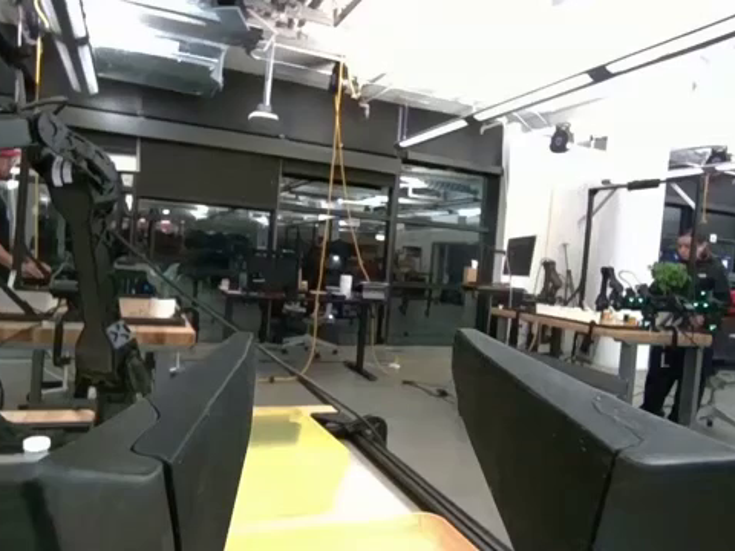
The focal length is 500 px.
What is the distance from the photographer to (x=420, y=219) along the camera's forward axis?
554.4 centimetres

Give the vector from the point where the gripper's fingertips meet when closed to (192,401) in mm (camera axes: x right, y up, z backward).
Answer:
(-25, 0, 39)

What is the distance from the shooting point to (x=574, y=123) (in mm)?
5334

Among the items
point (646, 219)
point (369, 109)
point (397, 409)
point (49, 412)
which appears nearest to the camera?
point (49, 412)

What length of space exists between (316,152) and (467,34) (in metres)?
1.754

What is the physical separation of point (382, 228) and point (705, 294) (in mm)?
2872

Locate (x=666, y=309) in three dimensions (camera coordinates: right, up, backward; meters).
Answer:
(1.898, -0.219, -3.368)

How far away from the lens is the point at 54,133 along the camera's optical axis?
522 millimetres

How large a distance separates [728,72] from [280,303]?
433.0 cm

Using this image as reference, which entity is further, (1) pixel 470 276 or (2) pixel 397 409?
(1) pixel 470 276

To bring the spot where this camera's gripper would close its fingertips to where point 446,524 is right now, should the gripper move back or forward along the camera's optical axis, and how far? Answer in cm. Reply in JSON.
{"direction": "forward", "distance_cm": 35.2}

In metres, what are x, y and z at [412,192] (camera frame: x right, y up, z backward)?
(0.477, 0.907, -5.500)

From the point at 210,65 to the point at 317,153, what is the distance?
55.63 inches

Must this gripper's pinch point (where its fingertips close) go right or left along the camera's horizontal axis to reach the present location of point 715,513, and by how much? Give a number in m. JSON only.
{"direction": "right", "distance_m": 0.033}

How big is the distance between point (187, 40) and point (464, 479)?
3592 millimetres

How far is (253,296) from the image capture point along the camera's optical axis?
13.850 ft

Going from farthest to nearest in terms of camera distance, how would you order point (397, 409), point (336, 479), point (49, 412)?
point (397, 409), point (49, 412), point (336, 479)

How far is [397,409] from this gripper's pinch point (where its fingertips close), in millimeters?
3912

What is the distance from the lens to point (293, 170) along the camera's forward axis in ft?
16.108

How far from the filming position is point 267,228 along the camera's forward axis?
15.785ft

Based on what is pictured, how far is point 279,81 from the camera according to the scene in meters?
4.860

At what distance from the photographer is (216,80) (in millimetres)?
4118

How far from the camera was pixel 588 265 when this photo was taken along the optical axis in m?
4.557

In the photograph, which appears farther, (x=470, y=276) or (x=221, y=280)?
(x=470, y=276)

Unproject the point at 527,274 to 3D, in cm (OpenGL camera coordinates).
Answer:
(123.4, 0.7, -403.1)

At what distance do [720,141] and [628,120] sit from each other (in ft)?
2.878

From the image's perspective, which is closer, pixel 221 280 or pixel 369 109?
pixel 221 280
